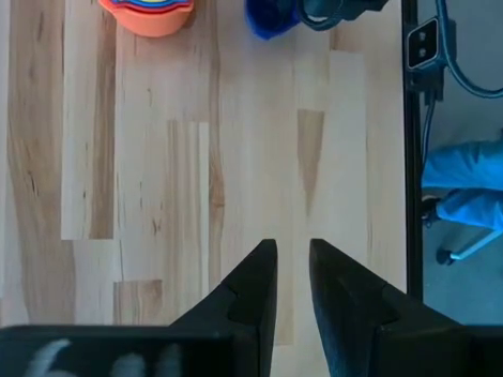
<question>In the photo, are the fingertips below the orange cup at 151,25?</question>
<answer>Yes.</answer>
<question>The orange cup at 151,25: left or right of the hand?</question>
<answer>Confirmed: left.</answer>
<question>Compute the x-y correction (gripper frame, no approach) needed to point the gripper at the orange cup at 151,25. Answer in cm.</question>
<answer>It's 11.1 cm to the left and 9.3 cm up.</answer>
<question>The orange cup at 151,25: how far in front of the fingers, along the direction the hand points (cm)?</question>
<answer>Roughly 23.9 cm ahead of the tips.</answer>
